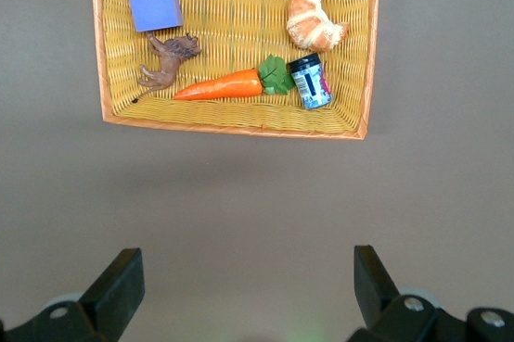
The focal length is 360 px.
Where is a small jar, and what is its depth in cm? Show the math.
Position in the image: (307, 75)
Edge pixels: (302, 58), (318, 106)
Size in the image = √((318 − 302)² + (106 − 58)²) = 51 px
Real size ≈ 7.6 cm
Distance = focal length × real size ÷ size in the image = 360 × 7.6 ÷ 51 = 53.6 cm
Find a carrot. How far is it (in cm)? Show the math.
Position in the image: (239, 84)
Edge pixels: (176, 93), (259, 81)
Size in the image = √((259 − 176)² + (93 − 81)²) = 84 px
Real size ≈ 13.6 cm
Distance = focal length × real size ÷ size in the image = 360 × 13.6 ÷ 84 = 58.3 cm
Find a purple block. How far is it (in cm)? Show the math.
Position in the image: (155, 7)
Edge pixels: (130, 9), (178, 1)
Size in the image = √((178 − 130)² + (9 − 1)²) = 49 px
Real size ≈ 6.6 cm
Distance = focal length × real size ÷ size in the image = 360 × 6.6 ÷ 49 = 48.5 cm
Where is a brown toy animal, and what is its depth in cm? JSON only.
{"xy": [177, 49], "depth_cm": 54.4}
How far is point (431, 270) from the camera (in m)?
0.638
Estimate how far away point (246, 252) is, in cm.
62.6
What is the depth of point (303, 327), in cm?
65.5
